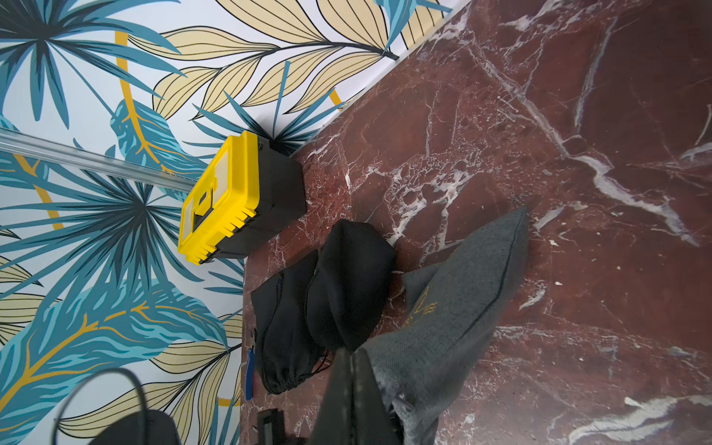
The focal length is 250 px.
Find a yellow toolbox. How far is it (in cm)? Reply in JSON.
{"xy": [246, 200], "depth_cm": 47.6}
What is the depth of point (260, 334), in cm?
48.6
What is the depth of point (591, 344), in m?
0.24
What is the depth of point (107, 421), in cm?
53.3
